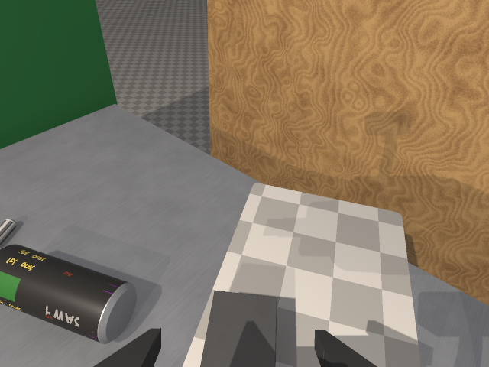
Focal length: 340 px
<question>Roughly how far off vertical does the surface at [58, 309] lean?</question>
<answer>38 degrees</answer>
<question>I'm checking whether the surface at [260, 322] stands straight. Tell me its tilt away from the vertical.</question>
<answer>90 degrees</answer>
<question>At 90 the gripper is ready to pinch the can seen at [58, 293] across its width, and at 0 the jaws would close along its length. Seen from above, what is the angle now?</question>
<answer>18 degrees</answer>
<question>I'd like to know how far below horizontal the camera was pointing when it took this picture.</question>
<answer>40 degrees</answer>
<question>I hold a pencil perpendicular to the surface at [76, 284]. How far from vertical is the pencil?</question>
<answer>2 degrees</answer>
